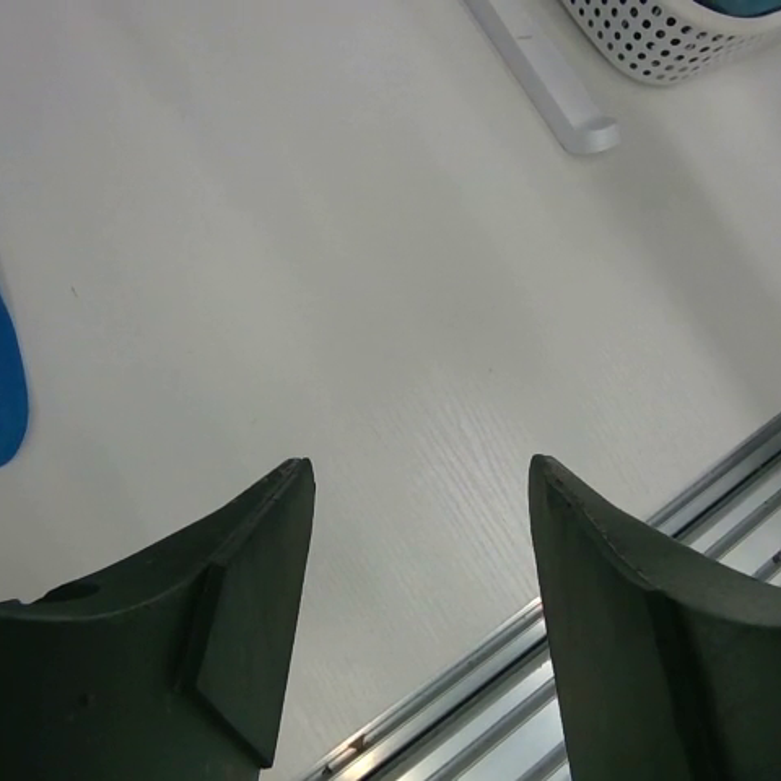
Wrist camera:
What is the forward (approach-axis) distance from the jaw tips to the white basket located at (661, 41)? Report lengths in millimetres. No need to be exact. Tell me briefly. Approx. 379 mm.
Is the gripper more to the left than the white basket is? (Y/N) Y.
